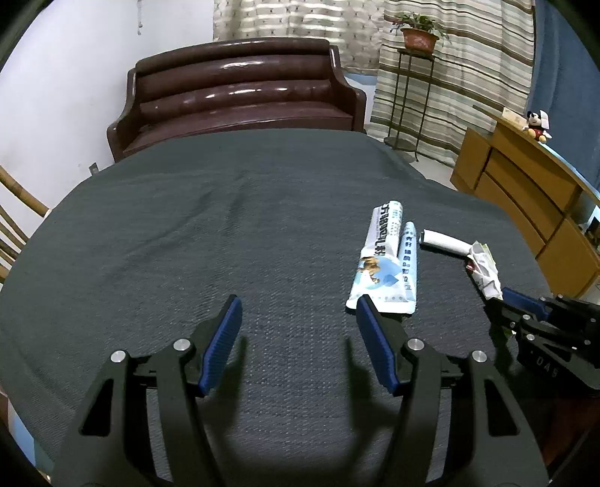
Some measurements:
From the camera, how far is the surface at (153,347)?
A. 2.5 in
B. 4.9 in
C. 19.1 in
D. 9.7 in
B
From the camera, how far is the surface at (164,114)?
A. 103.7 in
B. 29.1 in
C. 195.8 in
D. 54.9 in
D
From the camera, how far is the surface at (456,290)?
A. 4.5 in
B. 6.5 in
B
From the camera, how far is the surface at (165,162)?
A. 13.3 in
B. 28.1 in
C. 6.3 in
A
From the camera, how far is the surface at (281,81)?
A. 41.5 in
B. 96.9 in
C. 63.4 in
C
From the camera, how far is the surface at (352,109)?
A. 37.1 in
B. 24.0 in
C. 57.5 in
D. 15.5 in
C
